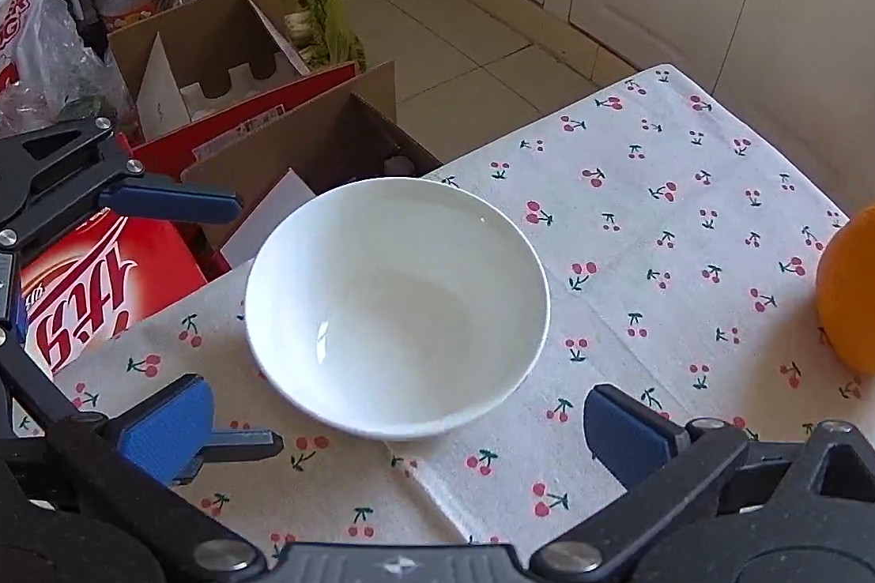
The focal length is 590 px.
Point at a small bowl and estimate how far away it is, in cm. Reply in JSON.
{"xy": [399, 304], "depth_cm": 26.3}
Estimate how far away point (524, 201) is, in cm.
30.5
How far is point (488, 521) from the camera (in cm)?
21.3
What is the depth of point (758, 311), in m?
0.259
